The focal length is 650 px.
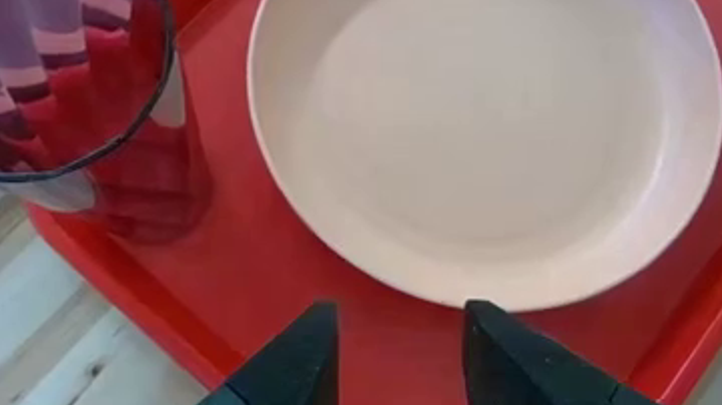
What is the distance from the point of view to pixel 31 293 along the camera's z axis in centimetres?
33.5

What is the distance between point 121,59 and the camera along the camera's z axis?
0.267 metres

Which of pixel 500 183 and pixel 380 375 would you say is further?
pixel 500 183

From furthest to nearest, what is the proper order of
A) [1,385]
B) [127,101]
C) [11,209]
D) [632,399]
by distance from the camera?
[11,209]
[1,385]
[127,101]
[632,399]

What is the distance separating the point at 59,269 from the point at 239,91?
13.8 centimetres

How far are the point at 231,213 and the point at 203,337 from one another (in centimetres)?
6.8

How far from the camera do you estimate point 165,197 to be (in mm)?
278

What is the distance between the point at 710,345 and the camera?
329 millimetres

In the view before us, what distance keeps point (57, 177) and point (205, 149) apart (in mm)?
166

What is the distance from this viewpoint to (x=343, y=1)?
375mm

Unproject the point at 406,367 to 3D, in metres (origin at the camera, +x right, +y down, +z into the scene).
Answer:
(0.023, 0.086, 0.334)

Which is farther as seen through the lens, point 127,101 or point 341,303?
point 341,303

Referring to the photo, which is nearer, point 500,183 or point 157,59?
point 157,59

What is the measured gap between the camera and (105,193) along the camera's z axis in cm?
23.3

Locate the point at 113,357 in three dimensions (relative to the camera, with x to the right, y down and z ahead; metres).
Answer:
(-0.127, 0.080, 0.328)

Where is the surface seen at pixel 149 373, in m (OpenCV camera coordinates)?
(-0.108, 0.088, 0.327)

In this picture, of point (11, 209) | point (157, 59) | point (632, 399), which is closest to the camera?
point (632, 399)

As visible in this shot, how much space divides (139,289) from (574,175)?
240mm

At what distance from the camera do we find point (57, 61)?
0.261 meters

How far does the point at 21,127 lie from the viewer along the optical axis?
10.41 inches

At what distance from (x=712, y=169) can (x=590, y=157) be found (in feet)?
0.200

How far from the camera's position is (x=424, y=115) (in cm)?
36.7

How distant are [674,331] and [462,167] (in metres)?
0.142
